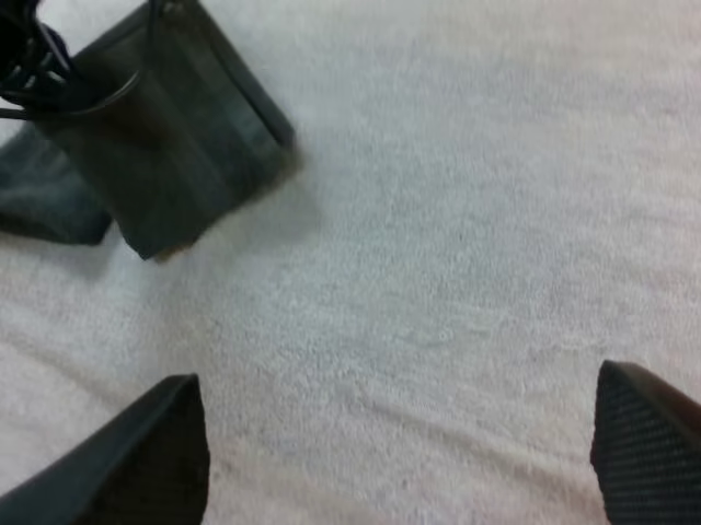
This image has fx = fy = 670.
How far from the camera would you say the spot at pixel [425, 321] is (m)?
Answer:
It's about 0.442 m away.
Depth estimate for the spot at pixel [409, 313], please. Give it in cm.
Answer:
That's 44.8 cm.
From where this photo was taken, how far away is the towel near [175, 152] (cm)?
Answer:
49.6 cm or so.
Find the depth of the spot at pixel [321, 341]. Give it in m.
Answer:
Estimated at 0.458 m.
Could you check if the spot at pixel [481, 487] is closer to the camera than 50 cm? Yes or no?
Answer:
Yes
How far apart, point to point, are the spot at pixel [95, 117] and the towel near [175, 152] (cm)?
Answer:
My estimate is 5.9 cm.
